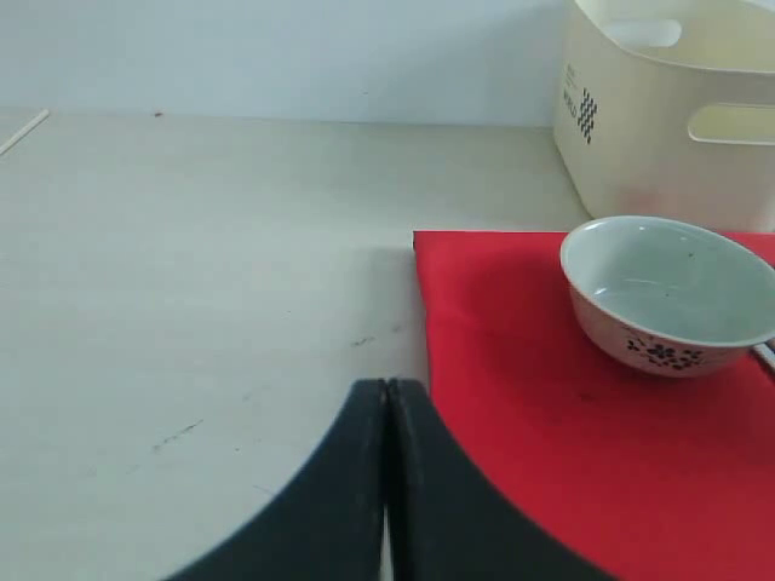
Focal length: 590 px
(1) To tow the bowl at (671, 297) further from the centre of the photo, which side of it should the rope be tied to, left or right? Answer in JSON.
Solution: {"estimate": "right"}
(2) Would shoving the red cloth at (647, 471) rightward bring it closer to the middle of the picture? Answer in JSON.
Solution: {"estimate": "no"}
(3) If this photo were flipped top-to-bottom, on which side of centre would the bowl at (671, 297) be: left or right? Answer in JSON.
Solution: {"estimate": "right"}
